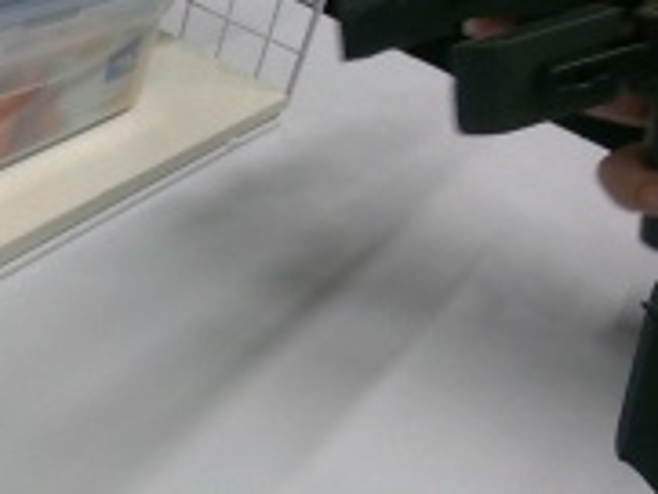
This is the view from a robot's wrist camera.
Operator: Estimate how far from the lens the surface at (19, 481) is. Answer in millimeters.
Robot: 200 mm.
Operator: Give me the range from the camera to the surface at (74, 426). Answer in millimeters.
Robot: 222 mm.
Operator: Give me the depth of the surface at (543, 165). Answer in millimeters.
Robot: 503 mm.
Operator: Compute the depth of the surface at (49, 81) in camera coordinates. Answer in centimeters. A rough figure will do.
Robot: 28 cm.
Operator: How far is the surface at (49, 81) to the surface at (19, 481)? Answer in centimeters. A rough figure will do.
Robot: 15 cm.
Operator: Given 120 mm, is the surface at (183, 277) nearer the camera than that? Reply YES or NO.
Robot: NO.
